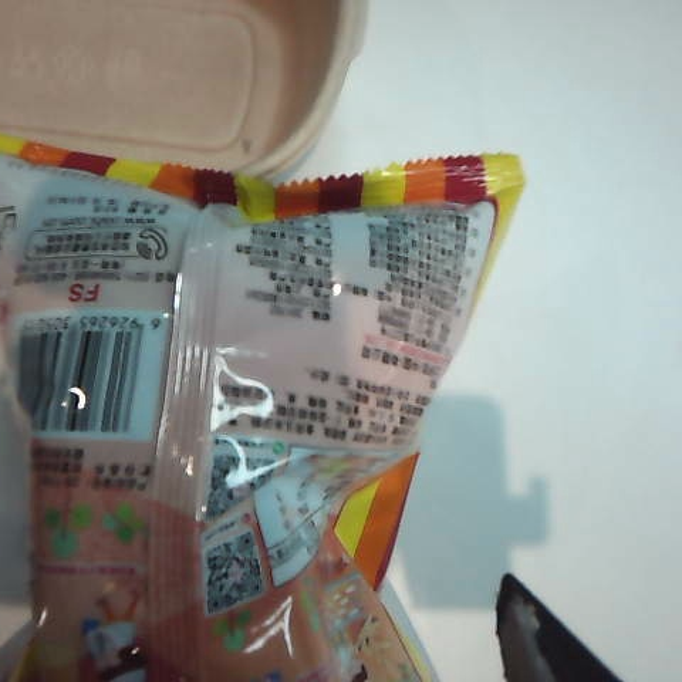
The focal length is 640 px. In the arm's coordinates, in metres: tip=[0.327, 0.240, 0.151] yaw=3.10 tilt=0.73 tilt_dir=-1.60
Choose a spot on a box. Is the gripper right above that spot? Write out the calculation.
Box: pixel (95, 78)
Spot straight below the gripper: (258, 565)
Offset right in the image ≈ -0.068 m
Offset up in the image ≈ 0.147 m
Image right, in the arm's axes = (cos(yaw), sin(yaw)) = (cos(3.10), sin(3.10)) = (-0.999, 0.042)
Image up, in the arm's axes = (-sin(yaw), cos(yaw)) = (-0.042, -0.999)
Move = offset right × image right + offset up × image up = -0.068 × (-0.999, 0.042) + 0.147 × (-0.042, -0.999) = (0.062, -0.150) m
Target = tip + move = (0.327, 0.240) + (0.062, -0.150) = (0.389, 0.090) m
Distance to move = √(0.062² + (-0.150)²) = 0.162 m
Lined up (within 0.02 m)? 0.162 ≥ 0.02, so no
